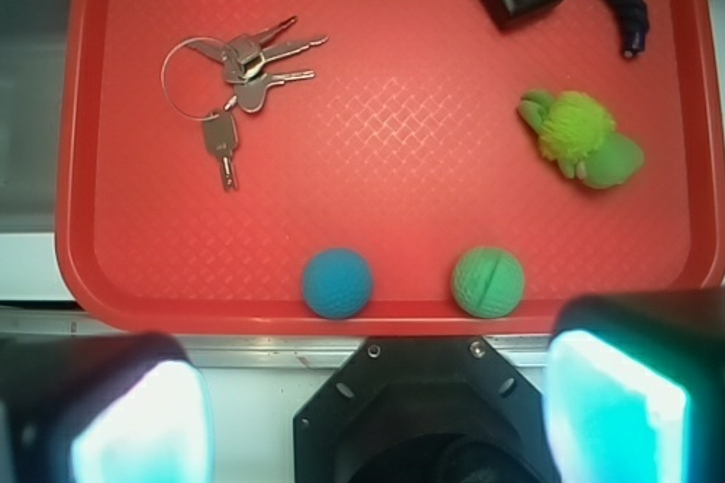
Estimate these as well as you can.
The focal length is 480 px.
Operator: If the blue ball at x=337, y=283 were knocked directly away from the green animal, would it slide toward the left or right edge of the picture?
A) right
B) left
Robot: B)
Operator: After releasing the blue ball at x=337, y=283, which way in the camera image should the wrist move to get to the teal-green ball at x=489, y=283, right or left?
A) right
B) left
Robot: A)
Operator: Someone sees this photo directly on a screen. Which half, left or right, should they look at to find the green animal?
A) right
B) left
Robot: A)
Operator: To remove the teal-green ball at x=489, y=283 from the shot by discarding one half, left or right, which half goes?
A) right
B) left
Robot: A)
Operator: After applying np.flipud to the image, which would appear lower, the green animal or the teal-green ball at x=489, y=283?
A) the teal-green ball
B) the green animal
Robot: B)
